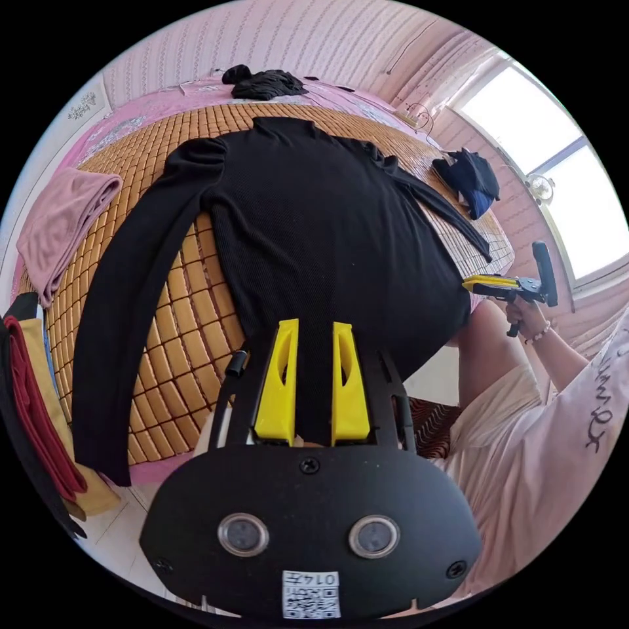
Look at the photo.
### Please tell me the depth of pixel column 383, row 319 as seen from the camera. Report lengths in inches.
10.7

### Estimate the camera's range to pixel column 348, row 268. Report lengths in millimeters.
269

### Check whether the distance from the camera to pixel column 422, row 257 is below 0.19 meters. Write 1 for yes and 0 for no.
0

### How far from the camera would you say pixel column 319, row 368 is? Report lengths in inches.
8.9

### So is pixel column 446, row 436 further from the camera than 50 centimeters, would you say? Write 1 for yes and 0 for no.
0

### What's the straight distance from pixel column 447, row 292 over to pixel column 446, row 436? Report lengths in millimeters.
320

